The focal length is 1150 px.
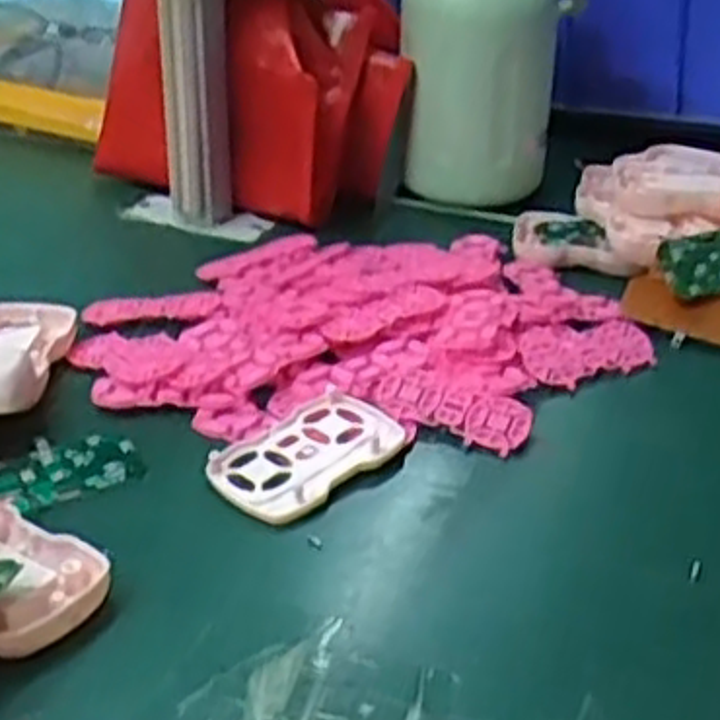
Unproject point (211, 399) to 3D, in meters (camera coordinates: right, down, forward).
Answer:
(-0.072, 0.020, 0.566)

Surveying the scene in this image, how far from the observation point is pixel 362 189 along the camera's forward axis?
30.36 inches

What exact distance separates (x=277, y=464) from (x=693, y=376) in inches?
9.18

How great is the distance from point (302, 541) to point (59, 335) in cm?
19.8

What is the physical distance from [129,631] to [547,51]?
491 millimetres

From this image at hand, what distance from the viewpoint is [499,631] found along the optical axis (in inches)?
16.93

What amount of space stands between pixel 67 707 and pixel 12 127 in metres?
0.58

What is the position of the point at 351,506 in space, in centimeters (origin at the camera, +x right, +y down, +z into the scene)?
(-0.4, 6.4, 50.3)

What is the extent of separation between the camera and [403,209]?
78.9 cm

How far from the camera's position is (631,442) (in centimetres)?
54.4

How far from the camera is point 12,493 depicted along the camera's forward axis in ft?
1.64

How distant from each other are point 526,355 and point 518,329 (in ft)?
0.09

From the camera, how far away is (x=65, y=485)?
20.19 inches

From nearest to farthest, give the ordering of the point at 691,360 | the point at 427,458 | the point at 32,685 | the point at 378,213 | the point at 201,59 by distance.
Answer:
the point at 32,685 → the point at 427,458 → the point at 691,360 → the point at 201,59 → the point at 378,213

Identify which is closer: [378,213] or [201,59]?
[201,59]

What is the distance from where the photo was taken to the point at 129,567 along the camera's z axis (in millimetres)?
464

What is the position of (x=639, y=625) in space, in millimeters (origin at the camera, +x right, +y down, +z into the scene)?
(107, 102, 435)

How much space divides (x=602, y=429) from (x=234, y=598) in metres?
0.20

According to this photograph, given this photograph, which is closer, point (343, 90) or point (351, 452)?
point (351, 452)

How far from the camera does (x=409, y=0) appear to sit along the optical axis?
0.71 meters

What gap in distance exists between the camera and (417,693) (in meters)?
0.41

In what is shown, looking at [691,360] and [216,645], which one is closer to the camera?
[216,645]

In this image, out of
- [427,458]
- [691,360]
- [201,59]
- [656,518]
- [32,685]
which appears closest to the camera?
[32,685]
